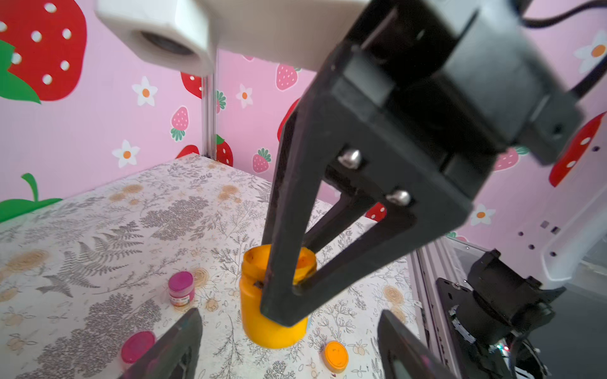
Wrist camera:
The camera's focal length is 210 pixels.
- lens-to-point at 370,158 distance: 60 millimeters
- lens-to-point at 177,231 distance: 416 millimeters
- lens-to-point at 44,53 distance: 344 millimeters
- lens-to-point at 55,343 distance: 241 millimeters
